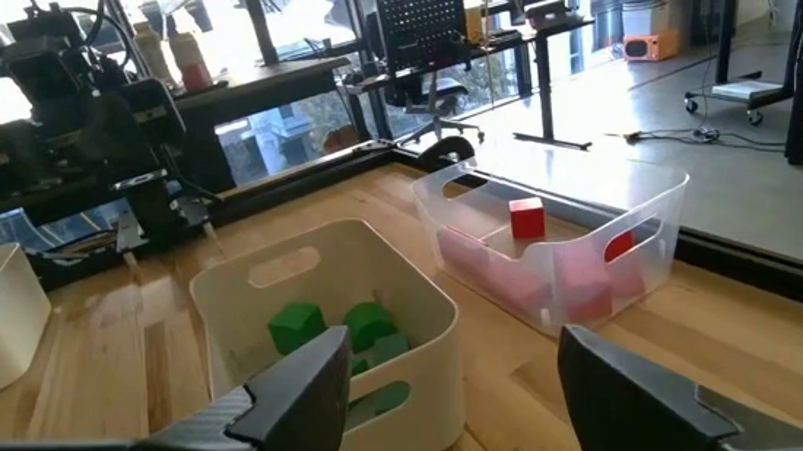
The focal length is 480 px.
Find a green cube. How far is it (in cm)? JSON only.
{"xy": [297, 326], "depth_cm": 35.9}
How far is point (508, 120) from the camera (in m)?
4.06
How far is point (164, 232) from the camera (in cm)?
64.4
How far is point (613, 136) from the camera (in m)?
3.32
